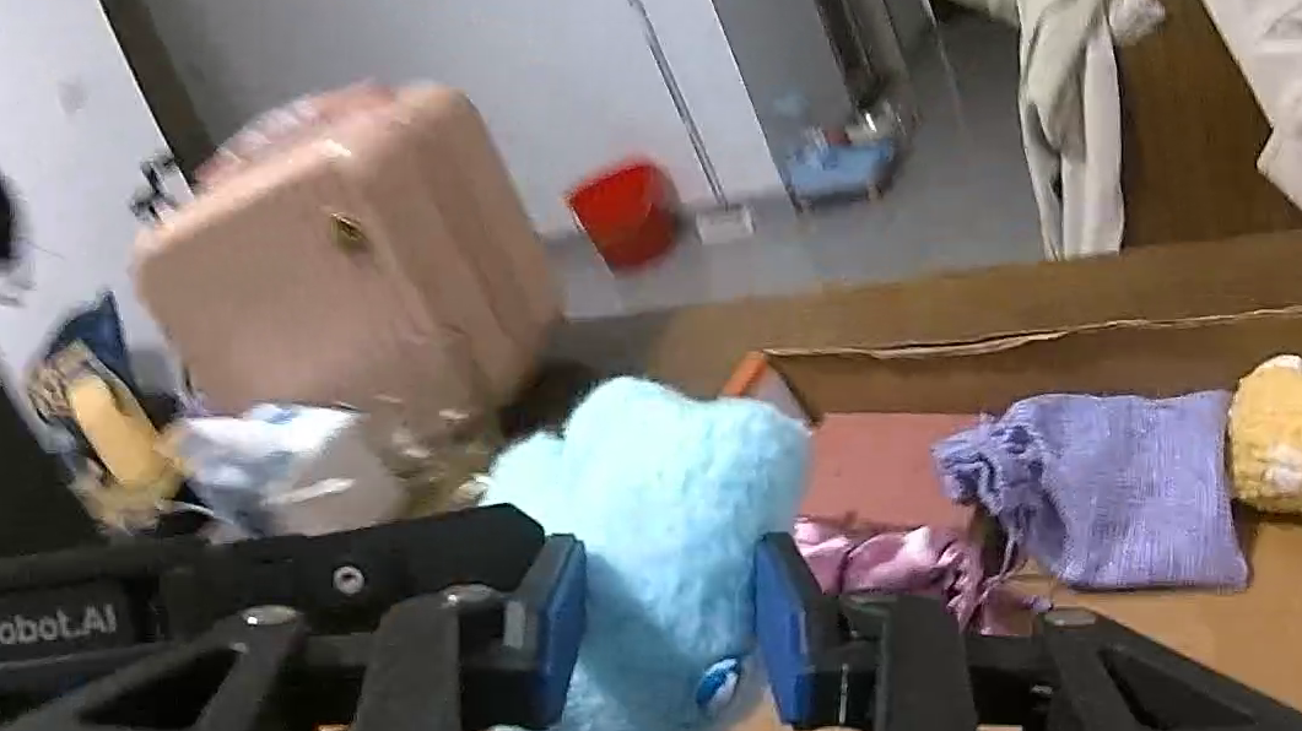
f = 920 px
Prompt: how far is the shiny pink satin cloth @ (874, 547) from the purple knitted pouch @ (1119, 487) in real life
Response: about 9.7cm

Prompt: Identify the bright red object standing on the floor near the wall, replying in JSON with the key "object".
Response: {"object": "bucket"}

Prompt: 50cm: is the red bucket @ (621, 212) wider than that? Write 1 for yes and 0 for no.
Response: 0

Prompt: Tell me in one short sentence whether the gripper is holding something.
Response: Yes, the gripper is holding something between its jaws.

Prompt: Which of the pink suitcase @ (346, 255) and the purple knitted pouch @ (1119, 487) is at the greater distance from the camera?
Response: the pink suitcase

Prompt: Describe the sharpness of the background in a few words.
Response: Blurry, with visible motion blur.

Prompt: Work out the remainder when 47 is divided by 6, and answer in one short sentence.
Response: The remainder is 5.

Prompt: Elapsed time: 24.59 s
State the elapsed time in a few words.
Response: 24.59 s

